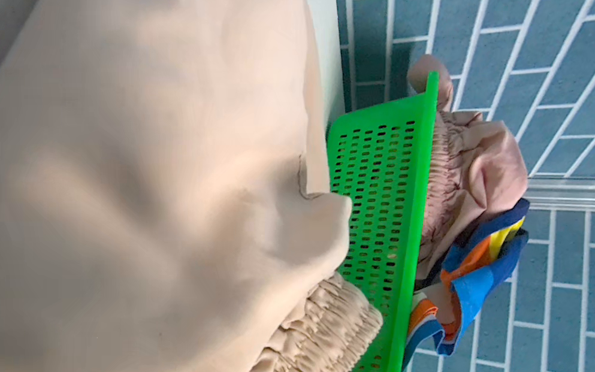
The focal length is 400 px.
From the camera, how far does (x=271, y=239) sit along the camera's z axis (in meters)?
0.153

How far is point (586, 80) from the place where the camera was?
1.908ft

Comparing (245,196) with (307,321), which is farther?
(307,321)

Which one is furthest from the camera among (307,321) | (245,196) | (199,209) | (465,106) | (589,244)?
(589,244)

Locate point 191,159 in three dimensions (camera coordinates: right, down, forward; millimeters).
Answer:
(-33, -8, 127)

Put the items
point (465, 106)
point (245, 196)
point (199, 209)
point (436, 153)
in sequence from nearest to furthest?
point (199, 209) < point (245, 196) < point (436, 153) < point (465, 106)

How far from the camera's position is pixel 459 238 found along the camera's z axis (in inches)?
16.78

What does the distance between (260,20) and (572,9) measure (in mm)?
439

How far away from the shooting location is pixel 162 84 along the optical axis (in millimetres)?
117

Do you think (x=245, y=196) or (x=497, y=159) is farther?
(x=497, y=159)

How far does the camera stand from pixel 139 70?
4.33 inches

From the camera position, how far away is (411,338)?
365 mm

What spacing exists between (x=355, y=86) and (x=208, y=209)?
1.665ft

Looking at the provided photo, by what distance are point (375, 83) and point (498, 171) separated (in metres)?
0.233

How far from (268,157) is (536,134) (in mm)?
596

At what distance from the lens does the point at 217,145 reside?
138 millimetres

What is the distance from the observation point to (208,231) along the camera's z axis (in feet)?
0.432

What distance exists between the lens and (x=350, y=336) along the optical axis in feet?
0.685

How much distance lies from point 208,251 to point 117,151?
0.044m

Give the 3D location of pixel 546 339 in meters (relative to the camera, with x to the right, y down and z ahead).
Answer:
(0.354, 0.218, 0.685)

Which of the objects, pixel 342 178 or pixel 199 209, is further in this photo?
pixel 342 178

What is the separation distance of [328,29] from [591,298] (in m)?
0.552

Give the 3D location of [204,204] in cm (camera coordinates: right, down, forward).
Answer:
(-3.1, 0.5, 13.2)
